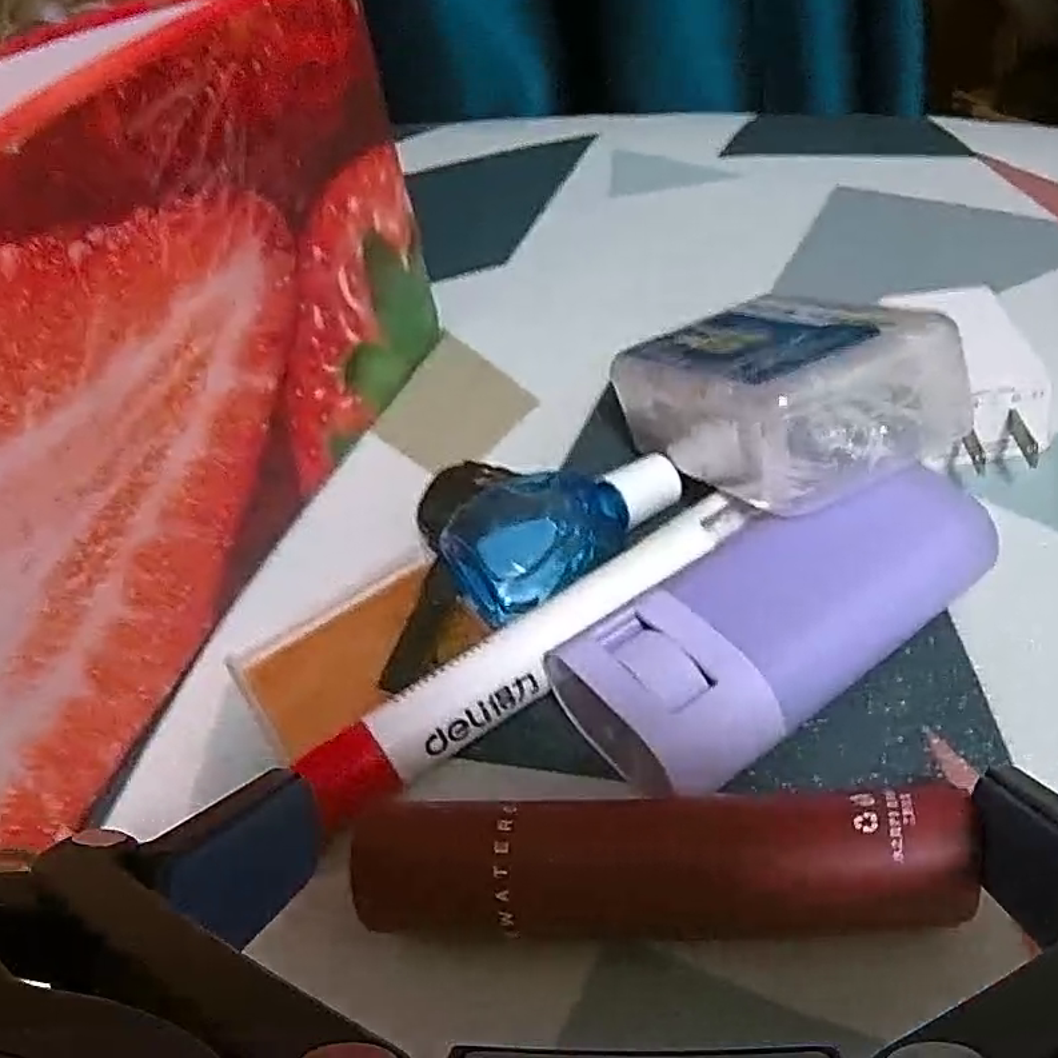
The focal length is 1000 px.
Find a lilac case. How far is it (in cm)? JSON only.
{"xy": [786, 625], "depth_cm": 18.6}
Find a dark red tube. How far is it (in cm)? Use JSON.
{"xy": [666, 871], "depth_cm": 13.1}
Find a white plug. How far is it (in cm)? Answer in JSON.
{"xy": [999, 384], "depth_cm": 23.5}
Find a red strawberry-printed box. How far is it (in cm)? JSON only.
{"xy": [26, 464], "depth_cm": 16.9}
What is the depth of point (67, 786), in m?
0.187
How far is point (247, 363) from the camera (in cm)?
23.2
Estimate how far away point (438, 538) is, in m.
0.237
